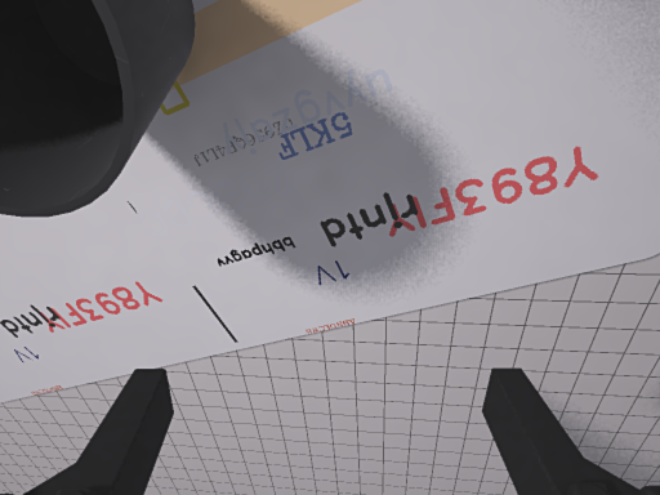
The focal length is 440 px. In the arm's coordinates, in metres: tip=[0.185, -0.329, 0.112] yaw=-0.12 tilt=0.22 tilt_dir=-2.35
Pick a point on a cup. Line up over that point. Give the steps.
Cup: pixel (81, 93)
Spot straight below the gripper: (355, 192)
Gap right in the picture ≈ -0.110 m
Gap up in the picture ≈ 0.044 m
Picture right, in the arm's axes = (cos(yaw), sin(yaw)) = (cos(-0.12), sin(-0.12)) = (0.993, -0.120)
Picture up, in the arm's axes = (-sin(yaw), cos(yaw)) = (0.120, 0.993)
Move = gap right × picture right + gap up × picture up = -0.110 × (0.993, -0.120) + 0.044 × (0.120, 0.993) = (-0.104, 0.057) m
Goal = tip + move = (0.185, -0.329) + (-0.104, 0.057) = (0.081, -0.272) m
Length of the move = √((-0.104)² + 0.057²) = 0.119 m
Lined up already (within 0.02 m)? 0.119 ≥ 0.02, so no
